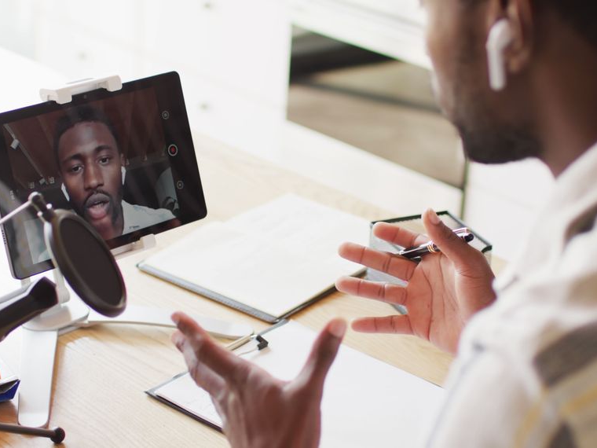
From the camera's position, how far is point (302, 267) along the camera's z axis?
146cm

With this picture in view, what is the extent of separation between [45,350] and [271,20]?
2313mm

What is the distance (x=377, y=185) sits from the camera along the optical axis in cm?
317

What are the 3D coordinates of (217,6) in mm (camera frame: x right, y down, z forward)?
(-332, -888, 3500)

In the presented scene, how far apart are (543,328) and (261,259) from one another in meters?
0.88

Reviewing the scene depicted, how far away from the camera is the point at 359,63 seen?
10.1 feet

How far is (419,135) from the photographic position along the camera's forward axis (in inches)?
119

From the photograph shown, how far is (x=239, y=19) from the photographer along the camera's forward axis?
11.3 ft

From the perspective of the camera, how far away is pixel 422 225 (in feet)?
4.66

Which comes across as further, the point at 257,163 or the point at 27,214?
the point at 257,163

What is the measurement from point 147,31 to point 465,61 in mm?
3207

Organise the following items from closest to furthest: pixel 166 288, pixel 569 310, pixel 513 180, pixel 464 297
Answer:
1. pixel 569 310
2. pixel 464 297
3. pixel 166 288
4. pixel 513 180

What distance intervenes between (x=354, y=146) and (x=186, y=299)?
196cm

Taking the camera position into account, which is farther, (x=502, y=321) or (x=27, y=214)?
(x=27, y=214)

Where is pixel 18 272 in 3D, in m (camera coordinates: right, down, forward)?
(-0.39, 0.07, 1.19)

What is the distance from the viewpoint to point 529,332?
635 millimetres

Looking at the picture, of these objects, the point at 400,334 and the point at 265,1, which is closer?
the point at 400,334

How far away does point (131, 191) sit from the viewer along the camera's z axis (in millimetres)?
1274

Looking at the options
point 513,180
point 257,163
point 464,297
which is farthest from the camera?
point 513,180

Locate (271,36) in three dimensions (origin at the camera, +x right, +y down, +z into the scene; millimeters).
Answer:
(-106, -732, 3339)

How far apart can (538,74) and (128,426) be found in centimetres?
66

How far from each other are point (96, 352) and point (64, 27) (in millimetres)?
3336

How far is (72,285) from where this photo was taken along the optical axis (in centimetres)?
93
